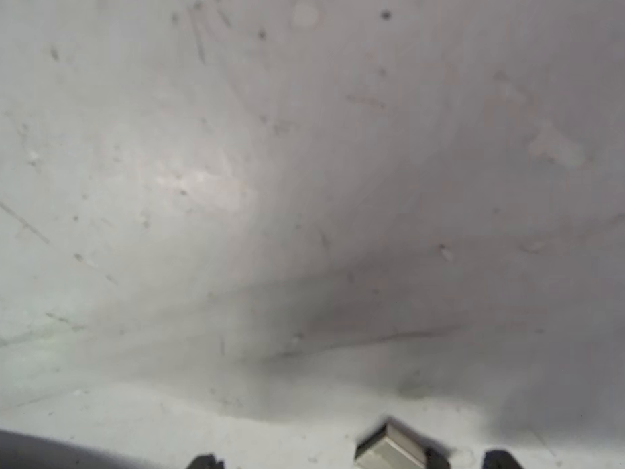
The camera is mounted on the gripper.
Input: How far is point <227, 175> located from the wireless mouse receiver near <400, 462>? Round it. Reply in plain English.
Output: The distance is about 7 centimeters.
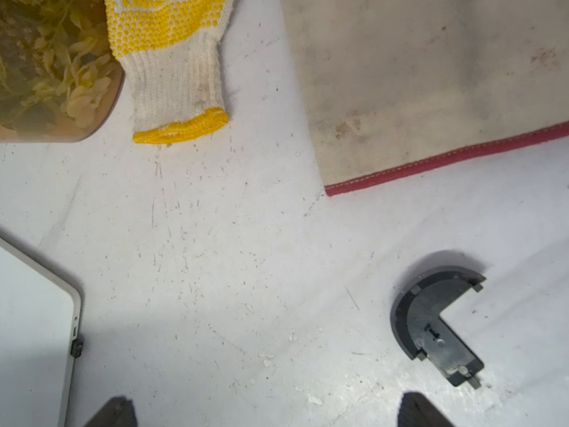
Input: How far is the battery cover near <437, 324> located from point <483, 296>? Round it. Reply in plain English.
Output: The distance is about 3 centimeters.
